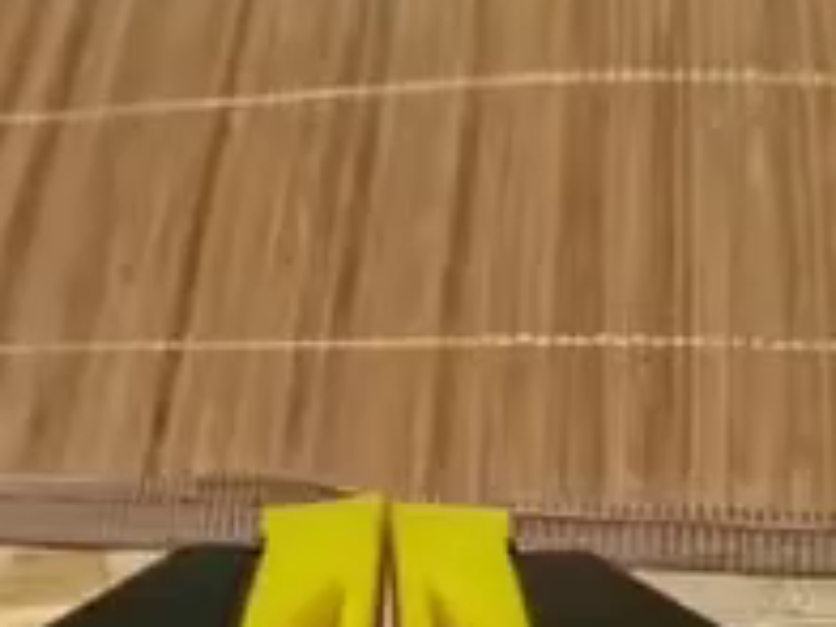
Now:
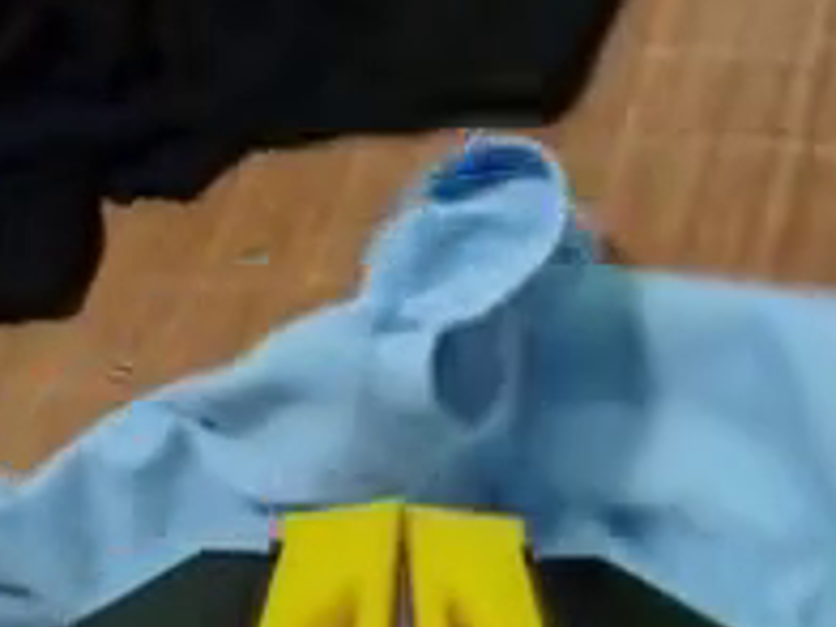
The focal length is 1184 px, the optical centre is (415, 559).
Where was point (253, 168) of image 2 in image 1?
out of view
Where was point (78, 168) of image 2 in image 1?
out of view
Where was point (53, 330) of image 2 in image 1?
out of view
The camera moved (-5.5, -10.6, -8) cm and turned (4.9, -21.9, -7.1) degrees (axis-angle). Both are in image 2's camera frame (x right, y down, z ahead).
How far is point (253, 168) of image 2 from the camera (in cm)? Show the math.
In image 1: out of view, so can't triangulate
Depth ≈ 57.7 cm
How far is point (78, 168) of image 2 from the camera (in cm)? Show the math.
In image 1: out of view, so can't triangulate
Depth ≈ 62.0 cm
